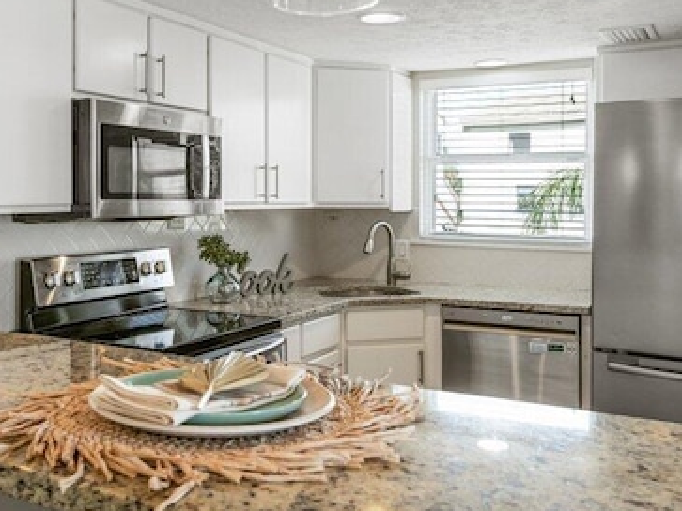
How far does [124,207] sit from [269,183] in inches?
48.2

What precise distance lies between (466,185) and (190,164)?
217cm

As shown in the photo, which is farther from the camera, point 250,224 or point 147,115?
point 250,224

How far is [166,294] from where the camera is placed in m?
3.57

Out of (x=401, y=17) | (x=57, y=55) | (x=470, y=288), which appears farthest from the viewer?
(x=470, y=288)

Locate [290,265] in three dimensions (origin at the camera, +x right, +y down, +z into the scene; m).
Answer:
(-0.31, 0.06, 4.69)

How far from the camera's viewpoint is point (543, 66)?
440 cm

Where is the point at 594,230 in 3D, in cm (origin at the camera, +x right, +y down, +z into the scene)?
(112, -12, 357)

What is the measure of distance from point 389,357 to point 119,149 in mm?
1945

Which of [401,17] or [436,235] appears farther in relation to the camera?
[436,235]

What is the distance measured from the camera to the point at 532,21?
3.30 m

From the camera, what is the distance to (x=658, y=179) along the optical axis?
3424 millimetres

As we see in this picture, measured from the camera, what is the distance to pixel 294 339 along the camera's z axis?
3521mm

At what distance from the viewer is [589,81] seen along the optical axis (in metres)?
4.36

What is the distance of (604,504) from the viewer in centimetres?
80

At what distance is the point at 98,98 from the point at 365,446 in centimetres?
206

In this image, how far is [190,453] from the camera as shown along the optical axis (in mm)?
867

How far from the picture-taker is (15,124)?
91.3 inches

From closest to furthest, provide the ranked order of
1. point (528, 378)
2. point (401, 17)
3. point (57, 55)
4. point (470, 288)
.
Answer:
1. point (57, 55)
2. point (401, 17)
3. point (528, 378)
4. point (470, 288)

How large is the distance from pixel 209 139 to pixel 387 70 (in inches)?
61.5

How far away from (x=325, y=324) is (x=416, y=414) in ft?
9.00

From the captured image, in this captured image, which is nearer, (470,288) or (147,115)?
(147,115)

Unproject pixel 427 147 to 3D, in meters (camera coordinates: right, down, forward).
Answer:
(0.53, -0.67, 4.80)
